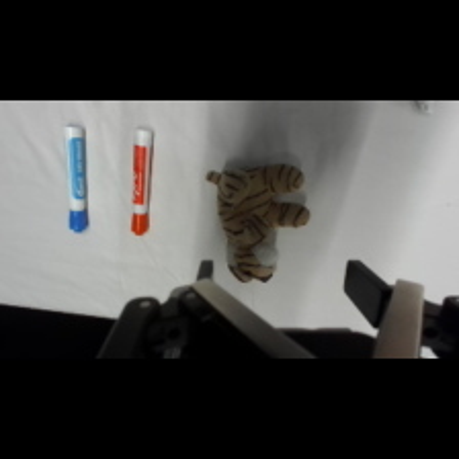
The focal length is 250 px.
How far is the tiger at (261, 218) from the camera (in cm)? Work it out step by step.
Physical size ≈ 12.0 cm
Edge pixels: (253, 168), (271, 276)
Apparent size = √((271 − 253)² + (276 − 168)²) = 109 px
Depth = focal length × physical size ÷ apparent size = 250 × 12.0 ÷ 109 = 27.5 cm
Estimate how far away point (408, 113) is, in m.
0.257
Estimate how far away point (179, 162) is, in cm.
28.2
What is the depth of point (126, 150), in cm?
27.8
